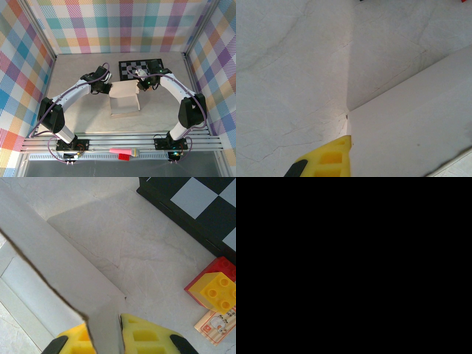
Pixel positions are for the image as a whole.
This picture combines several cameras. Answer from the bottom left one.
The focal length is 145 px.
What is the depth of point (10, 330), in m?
0.246
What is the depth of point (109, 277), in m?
0.227
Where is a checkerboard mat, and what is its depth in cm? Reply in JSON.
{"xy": [191, 202], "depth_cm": 17.8}
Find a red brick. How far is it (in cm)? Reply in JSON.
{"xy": [218, 266], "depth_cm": 18.4}
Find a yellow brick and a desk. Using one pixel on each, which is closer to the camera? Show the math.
Yellow brick: at (215, 291), depth: about 14.6 cm
Desk: at (147, 254), depth: about 22.1 cm
Depths: 14.6 < 22.1
Closer: yellow brick
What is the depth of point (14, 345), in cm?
24.2
